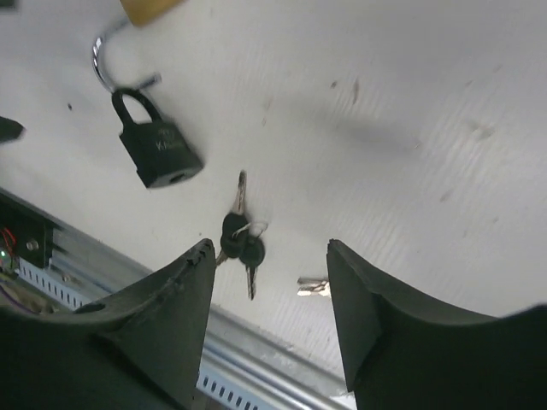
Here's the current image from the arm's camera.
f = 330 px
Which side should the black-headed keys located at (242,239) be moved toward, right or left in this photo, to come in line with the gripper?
Right.
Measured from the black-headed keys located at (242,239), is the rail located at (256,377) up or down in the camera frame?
Down.
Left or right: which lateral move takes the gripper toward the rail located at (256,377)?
Left.
